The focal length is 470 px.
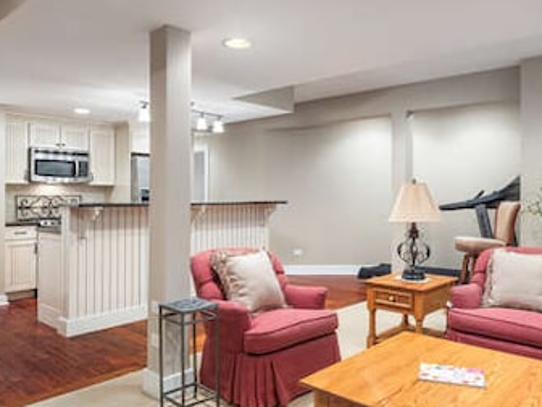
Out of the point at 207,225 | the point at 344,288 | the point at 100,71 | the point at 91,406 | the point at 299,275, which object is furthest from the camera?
the point at 299,275

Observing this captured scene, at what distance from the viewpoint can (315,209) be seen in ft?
24.5

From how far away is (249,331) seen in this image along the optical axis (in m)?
2.71

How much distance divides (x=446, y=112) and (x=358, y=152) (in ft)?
4.49

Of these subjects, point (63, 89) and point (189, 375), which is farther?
point (63, 89)

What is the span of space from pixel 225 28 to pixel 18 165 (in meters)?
4.01

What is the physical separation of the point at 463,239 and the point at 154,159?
136 inches

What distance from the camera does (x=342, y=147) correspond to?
23.9ft

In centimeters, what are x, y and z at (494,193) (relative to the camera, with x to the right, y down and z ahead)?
(276, -13, 571)

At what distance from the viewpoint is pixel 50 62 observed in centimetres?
373

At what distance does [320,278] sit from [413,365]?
15.5 feet

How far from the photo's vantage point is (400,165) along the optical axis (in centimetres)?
603

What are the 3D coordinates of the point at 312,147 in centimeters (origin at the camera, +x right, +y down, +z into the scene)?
(67, -89, 753)

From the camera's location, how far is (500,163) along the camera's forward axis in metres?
6.09

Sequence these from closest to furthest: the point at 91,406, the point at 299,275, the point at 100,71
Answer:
the point at 91,406
the point at 100,71
the point at 299,275

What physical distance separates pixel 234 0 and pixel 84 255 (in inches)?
108

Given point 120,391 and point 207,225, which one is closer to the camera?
point 120,391

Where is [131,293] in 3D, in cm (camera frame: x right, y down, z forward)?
(-135, 88, 462)

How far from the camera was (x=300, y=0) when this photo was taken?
257 centimetres

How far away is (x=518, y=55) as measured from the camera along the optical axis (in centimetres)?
458

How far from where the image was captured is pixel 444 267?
21.1ft

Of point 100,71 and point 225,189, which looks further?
point 225,189

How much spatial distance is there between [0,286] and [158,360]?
11.4 ft
